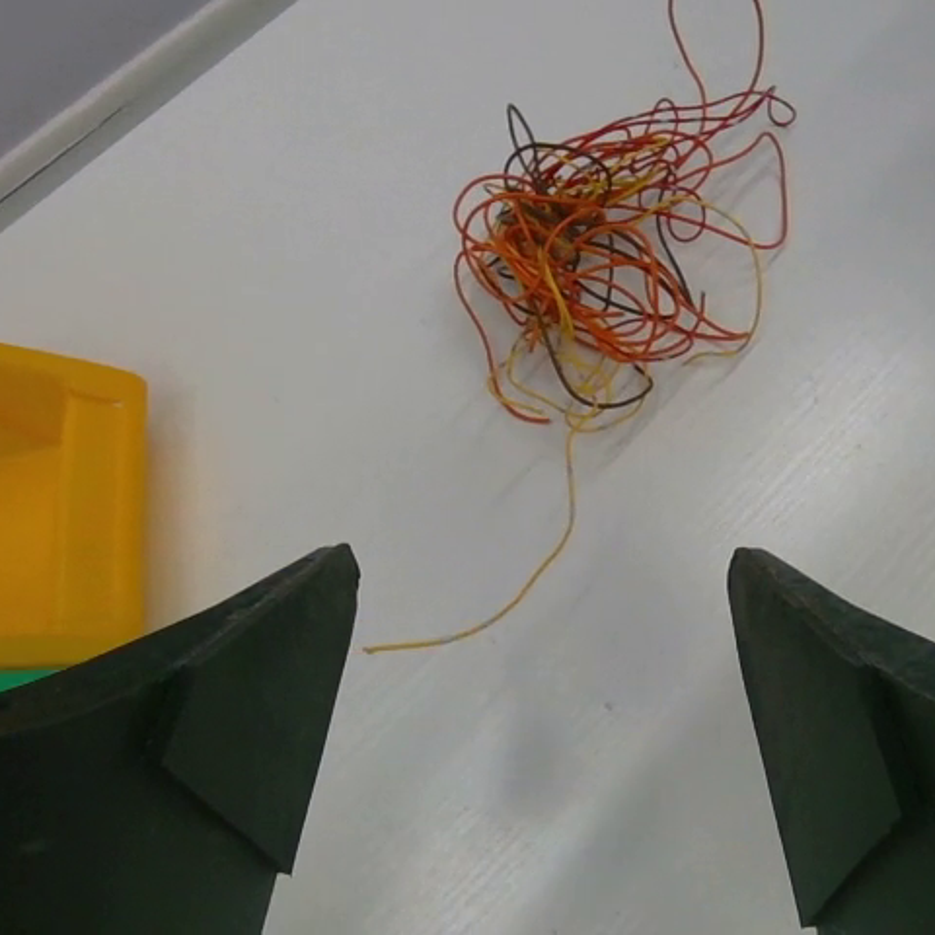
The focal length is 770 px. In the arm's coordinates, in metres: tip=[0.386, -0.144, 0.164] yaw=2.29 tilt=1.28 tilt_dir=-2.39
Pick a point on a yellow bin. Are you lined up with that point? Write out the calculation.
Yellow bin: pixel (30, 497)
Spot straight below the gripper: (603, 669)
Offset right in the image ≈ -0.247 m
Offset up in the image ≈ 0.077 m
Image right, in the arm's axes = (cos(yaw), sin(yaw)) = (cos(2.29), sin(2.29)) = (-0.659, 0.752)
Image up, in the arm's axes = (-sin(yaw), cos(yaw)) = (-0.752, -0.659)
Move = offset right * image right + offset up * image up = -0.247 * (-0.659, 0.752) + 0.077 * (-0.752, -0.659) = (0.105, -0.236) m
Target = tip + move = (0.386, -0.144) + (0.105, -0.236) = (0.491, -0.380) m
Distance to move = sqrt(0.105^2 + (-0.236)^2) = 0.258 m
Lined up (within 0.02 m)? 0.258 >= 0.02, so no
